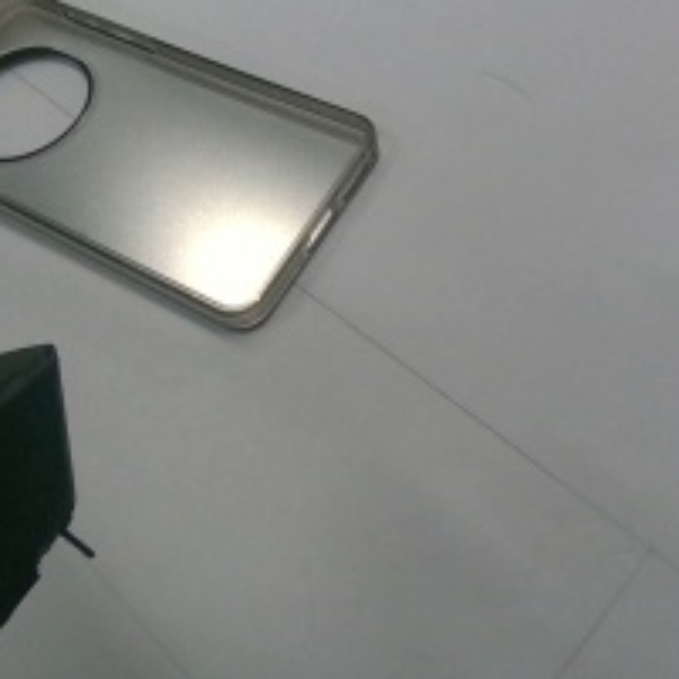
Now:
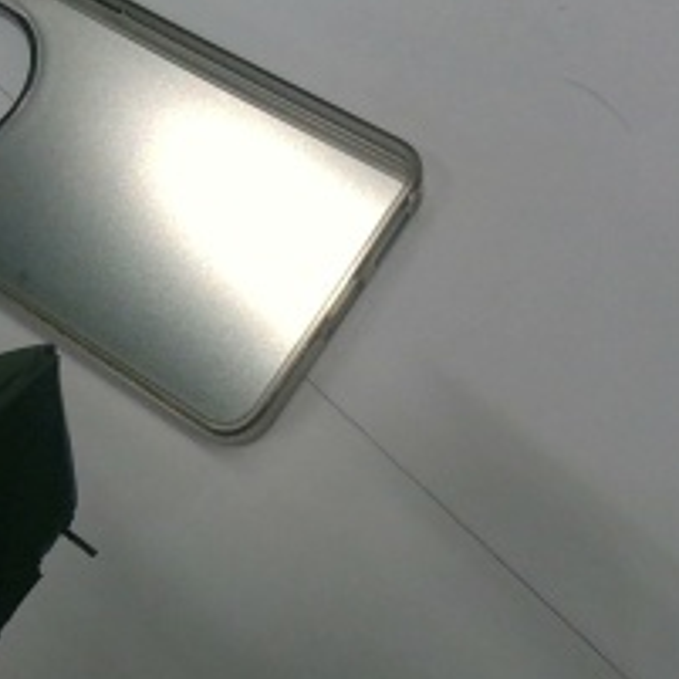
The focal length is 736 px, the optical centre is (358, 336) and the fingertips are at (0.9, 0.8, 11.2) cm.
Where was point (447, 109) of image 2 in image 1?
[393, 95]
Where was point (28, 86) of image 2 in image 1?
[86, 108]
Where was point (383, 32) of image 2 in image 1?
[345, 49]
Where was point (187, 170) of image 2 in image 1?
[201, 152]
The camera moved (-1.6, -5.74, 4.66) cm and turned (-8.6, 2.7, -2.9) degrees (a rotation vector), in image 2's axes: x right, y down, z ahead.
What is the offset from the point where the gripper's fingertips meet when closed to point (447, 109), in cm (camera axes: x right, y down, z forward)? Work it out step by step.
In image 1: (393, 95)
Lens distortion: small
Without the rotation = (393, 95) rotated by (8.6, -2.7, 2.9) degrees = (375, -33)
Shift in y = -33 - 109 = -142 px
Pixels from centre = -33 - 336 = -369 px
Depth = (focal length * move down - pixels from centre * move ahead) / shift = (736 * (-5.74) - (-369) * 4.66) / (-142) = (-4224.64 - (-1719.54)) / (-142) = -2505.1 / (-142) = 17.6 cm
Right of the camera = (x - centre x) * depth / focal length = (447 - 358) * 17.6 / 736 = 2.1 cm
Down from the camera = (y - centre y) * depth / focal length = (109 - 336) * 17.6 / 736 = -5.4 cm
From the fingertips = (right, down, depth) - fingertips = (2.1, -5.4, 17.6) - (0.9, 0.8, 11.2) = (1.2, -6.2, 6.4) cm
Would the fingertips close on that exact spot? no
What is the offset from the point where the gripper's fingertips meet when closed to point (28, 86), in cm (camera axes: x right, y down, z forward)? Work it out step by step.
In image 1: (86, 108)
Lens distortion: small
Without the rotation = (86, 108) rotated by (8.6, -2.7, 2.9) degrees = (43, -42)
Shift in y = -42 - 86 = -128 px
Pixels from centre = -42 - 336 = -378 px
Depth = (focal length * move down - pixels from centre * move ahead) / shift = (736 * (-5.74) - (-378) * 4.66) / (-128) = (-4224.64 - (-1761.48)) / (-128) = -2463.16 / (-128) = 19.2 cm
Right of the camera = (x - centre x) * depth / focal length = (28 - 358) * 19.2 / 736 = -8.6 cm
Down from the camera = (y - centre y) * depth / focal length = (86 - 336) * 19.2 / 736 = -6.5 cm
From the fingertips = (right, down, depth) - fingertips = (-8.6, -6.5, 19.2) - (0.9, 0.8, 11.2) = (-9.5, -7.3, 8.0) cm
Would the fingertips close on that exact spot? no
